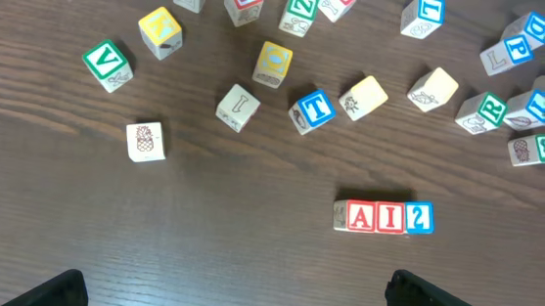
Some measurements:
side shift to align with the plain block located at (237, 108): Right by 3 millimetres
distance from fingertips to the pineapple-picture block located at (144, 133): 217 millimetres
